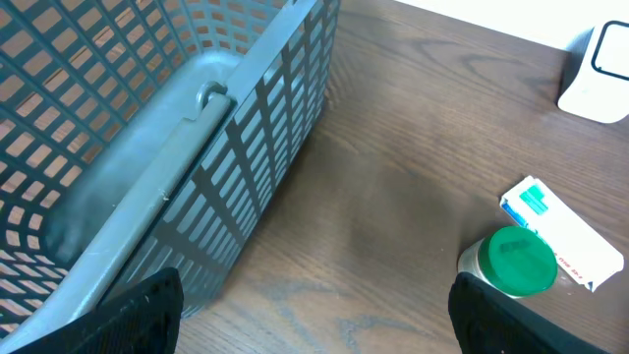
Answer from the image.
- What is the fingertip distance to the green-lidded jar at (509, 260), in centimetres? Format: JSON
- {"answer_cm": 28.5}
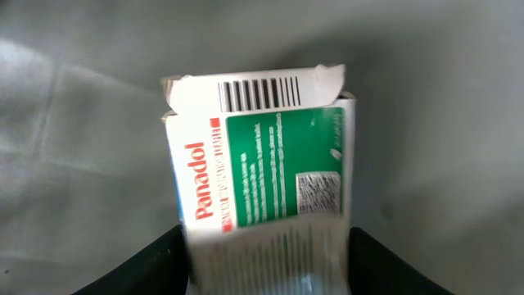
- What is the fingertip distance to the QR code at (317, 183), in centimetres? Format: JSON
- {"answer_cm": 3.6}
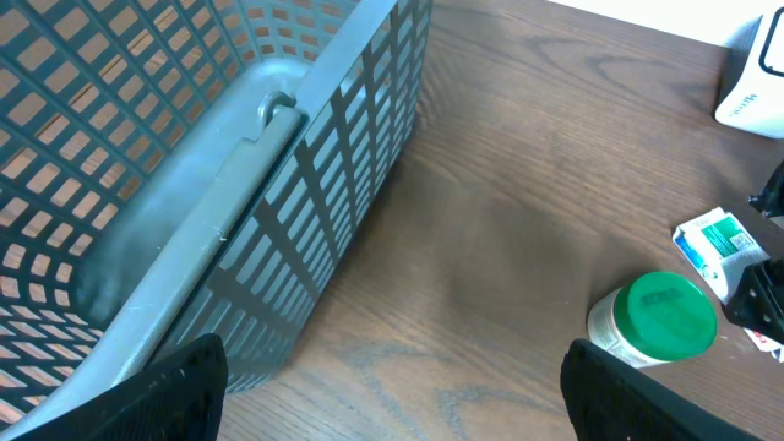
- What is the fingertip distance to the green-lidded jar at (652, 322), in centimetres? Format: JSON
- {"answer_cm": 28.4}
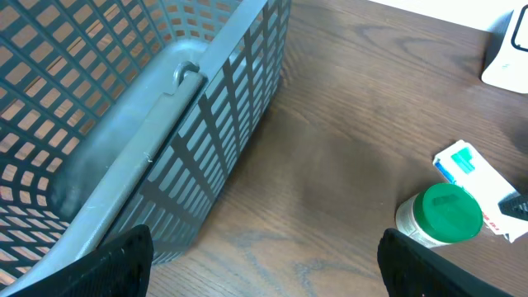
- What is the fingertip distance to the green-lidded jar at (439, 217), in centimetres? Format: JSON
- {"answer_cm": 28.4}
